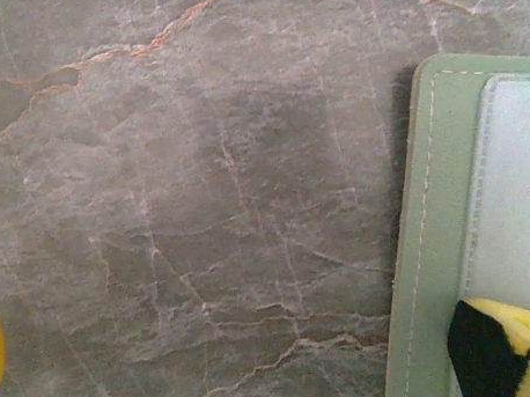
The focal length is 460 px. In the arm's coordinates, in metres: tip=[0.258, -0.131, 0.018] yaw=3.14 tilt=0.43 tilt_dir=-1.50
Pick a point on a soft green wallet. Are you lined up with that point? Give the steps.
Soft green wallet: at (498, 206)
Where the gripper would land: (226, 308)
Gap right in the image: about 0.057 m
Gap up in the image: about 0.023 m
Image right, in the arm's axes = (cos(yaw), sin(yaw)) = (cos(3.14), sin(3.14)) = (-1.000, 0.002)
Image up, in the arm's axes = (-sin(yaw), cos(yaw)) = (-0.002, -1.000)
Move = gap right * image right + gap up * image up = 0.057 * (-1.000, 0.002) + 0.023 * (-0.002, -1.000) = (-0.057, -0.023) m
Goal = tip + move = (0.258, -0.131) + (-0.057, -0.023) = (0.201, -0.154) m
Length of the move = sqrt((-0.057)^2 + (-0.023)^2) = 0.061 m
Lined up (within 0.02 m)? 0.061 >= 0.02, so no
